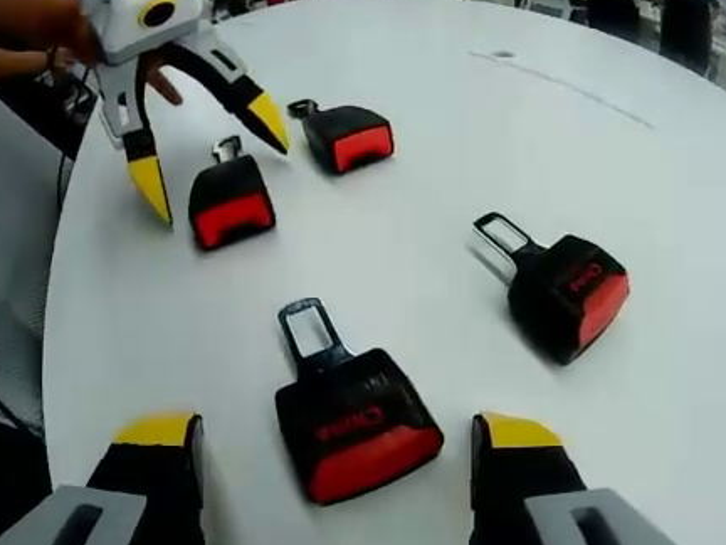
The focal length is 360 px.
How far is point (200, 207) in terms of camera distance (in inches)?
7.46

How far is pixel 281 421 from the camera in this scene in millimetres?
111

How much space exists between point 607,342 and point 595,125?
26.7 centimetres

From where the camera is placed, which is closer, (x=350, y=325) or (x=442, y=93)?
(x=350, y=325)

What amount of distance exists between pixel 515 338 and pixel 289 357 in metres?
0.104

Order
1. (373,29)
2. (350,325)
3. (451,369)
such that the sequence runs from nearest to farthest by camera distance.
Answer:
(451,369)
(350,325)
(373,29)

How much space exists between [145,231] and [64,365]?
0.123 m

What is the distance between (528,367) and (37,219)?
512 millimetres

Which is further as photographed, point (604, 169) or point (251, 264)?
point (604, 169)

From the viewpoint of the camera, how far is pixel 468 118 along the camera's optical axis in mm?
304

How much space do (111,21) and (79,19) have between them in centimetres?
8.7

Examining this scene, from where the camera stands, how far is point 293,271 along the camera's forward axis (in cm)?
19.4

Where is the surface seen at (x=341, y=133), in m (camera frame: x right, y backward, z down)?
(-0.013, -0.236, -0.097)

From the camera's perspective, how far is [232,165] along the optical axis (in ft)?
0.738

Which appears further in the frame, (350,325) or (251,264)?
(251,264)

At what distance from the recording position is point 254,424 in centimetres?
13.6

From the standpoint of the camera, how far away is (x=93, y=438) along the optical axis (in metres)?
0.128

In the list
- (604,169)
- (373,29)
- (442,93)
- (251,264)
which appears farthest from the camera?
(373,29)

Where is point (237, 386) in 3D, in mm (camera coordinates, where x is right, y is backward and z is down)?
(-56, -149, 52)

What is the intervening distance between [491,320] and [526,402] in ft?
0.144

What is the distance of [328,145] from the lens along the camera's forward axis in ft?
0.775

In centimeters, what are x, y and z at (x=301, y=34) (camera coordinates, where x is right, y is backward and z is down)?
(-12.6, -67.7, -54.6)

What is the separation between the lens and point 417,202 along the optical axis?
0.224 m
